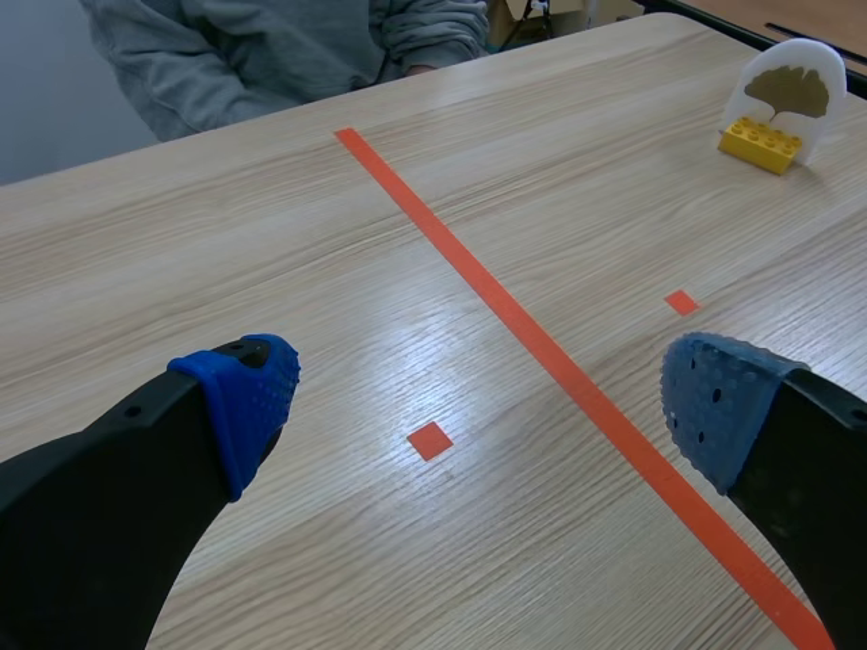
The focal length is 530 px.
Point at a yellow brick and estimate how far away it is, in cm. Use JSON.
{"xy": [763, 142], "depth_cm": 49.5}
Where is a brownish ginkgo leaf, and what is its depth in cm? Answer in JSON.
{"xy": [791, 90], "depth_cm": 47.9}
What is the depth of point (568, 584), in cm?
26.6
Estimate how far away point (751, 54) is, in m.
0.65
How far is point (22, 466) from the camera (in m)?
0.06
